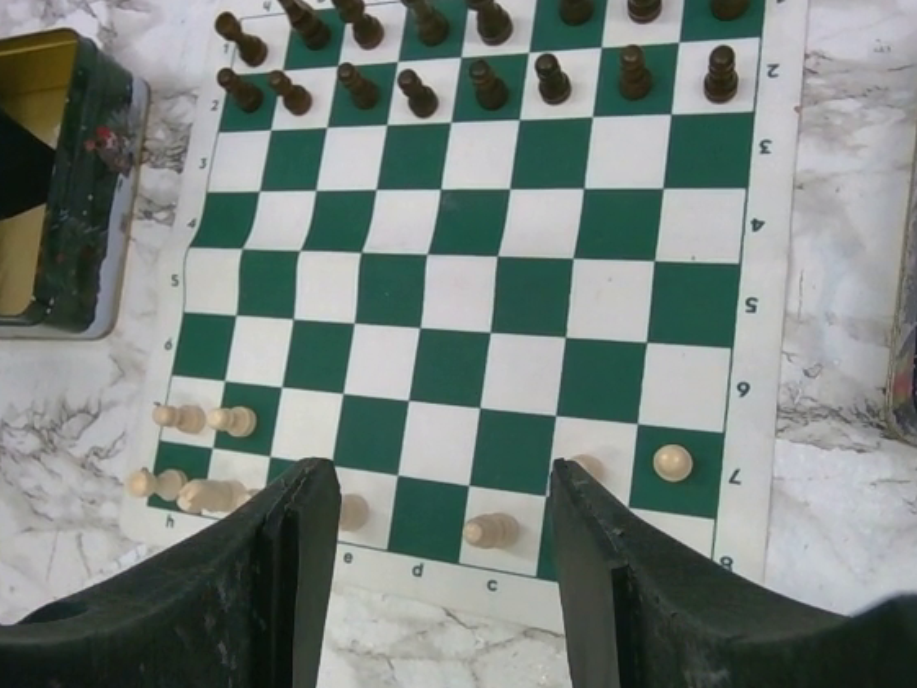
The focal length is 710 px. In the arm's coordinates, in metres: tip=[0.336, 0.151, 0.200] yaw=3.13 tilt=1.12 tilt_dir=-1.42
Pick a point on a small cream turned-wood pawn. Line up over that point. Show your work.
Small cream turned-wood pawn: at (494, 530)
Spot straight below the gripper: (584, 509)
Error right in the image: about -0.036 m
Error up in the image: about -0.009 m
Image right, in the arm's axes = (cos(yaw), sin(yaw)) = (cos(3.13), sin(3.13)) = (-1.000, 0.012)
Image up, in the arm's axes = (-sin(yaw), cos(yaw)) = (-0.012, -1.000)
Move = error right * image right + error up * image up = -0.036 * (-1.000, 0.012) + (-0.009) * (-0.012, -1.000) = (0.036, 0.009) m
Goal = tip + move = (0.336, 0.151) + (0.036, 0.009) = (0.372, 0.160) m
Distance to move = sqrt(0.036^2 + 0.009^2) = 0.037 m
Lined up already (within 0.02 m)? 0.037 >= 0.02, so no
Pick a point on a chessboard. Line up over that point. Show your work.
Chessboard: at (474, 273)
Spot straight below the gripper: (584, 509)
Error right in the image: about -0.048 m
Error up in the image: about 0.114 m
Image right, in the arm's axes = (cos(yaw), sin(yaw)) = (cos(3.13), sin(3.13)) = (-1.000, 0.012)
Image up, in the arm's axes = (-sin(yaw), cos(yaw)) = (-0.012, -1.000)
Move = error right * image right + error up * image up = -0.048 * (-1.000, 0.012) + 0.114 * (-0.012, -1.000) = (0.047, -0.115) m
Goal = tip + move = (0.336, 0.151) + (0.047, -0.115) = (0.383, 0.036) m
Distance to move = sqrt(0.047^2 + (-0.115)^2) = 0.124 m
Lined up already (within 0.02 m)? 0.124 >= 0.02, so no
